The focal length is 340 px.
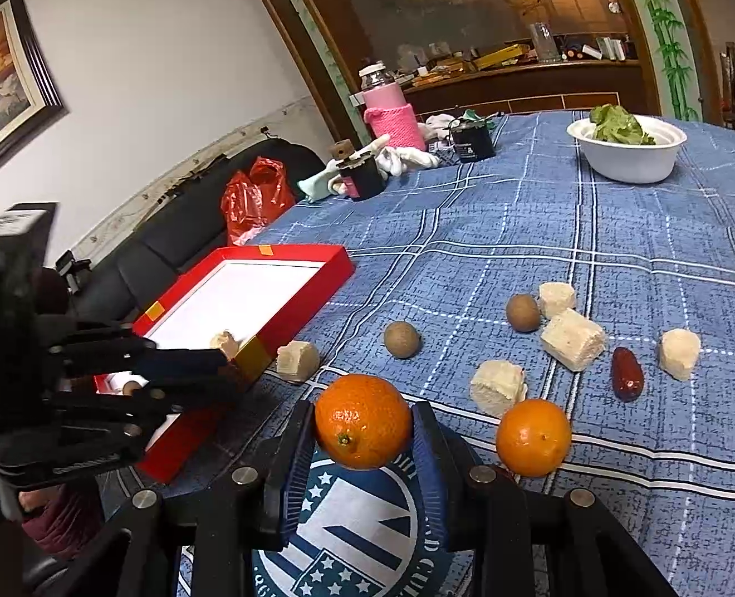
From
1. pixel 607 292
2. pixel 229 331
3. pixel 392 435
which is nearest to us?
pixel 392 435

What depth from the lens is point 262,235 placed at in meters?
0.467

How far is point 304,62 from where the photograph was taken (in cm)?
126.1

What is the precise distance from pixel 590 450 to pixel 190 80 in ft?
5.415

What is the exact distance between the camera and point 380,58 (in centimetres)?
121.7

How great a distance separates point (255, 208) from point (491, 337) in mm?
841

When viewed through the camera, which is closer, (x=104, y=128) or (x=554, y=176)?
(x=554, y=176)

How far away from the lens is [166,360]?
0.171m

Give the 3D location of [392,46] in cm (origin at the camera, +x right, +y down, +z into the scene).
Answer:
(10.9, -105.9, 114.8)

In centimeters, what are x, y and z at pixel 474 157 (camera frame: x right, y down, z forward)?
(13.9, -18.4, 40.4)

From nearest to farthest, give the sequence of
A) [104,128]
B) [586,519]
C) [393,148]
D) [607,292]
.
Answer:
[586,519] → [607,292] → [393,148] → [104,128]

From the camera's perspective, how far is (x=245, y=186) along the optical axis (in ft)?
2.924

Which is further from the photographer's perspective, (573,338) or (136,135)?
(136,135)

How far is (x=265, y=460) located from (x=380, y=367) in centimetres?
12.2

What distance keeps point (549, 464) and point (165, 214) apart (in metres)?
1.289

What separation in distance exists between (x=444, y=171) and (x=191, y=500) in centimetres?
41.9

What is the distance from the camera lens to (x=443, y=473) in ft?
0.243

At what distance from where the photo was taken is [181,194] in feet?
3.666

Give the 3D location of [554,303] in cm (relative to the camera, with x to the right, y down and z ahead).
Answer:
(10.2, 0.1, 16.7)

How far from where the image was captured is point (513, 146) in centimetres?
39.6

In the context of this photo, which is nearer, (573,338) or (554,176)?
(573,338)

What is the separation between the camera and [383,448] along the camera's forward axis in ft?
0.317

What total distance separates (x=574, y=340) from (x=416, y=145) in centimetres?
44.4
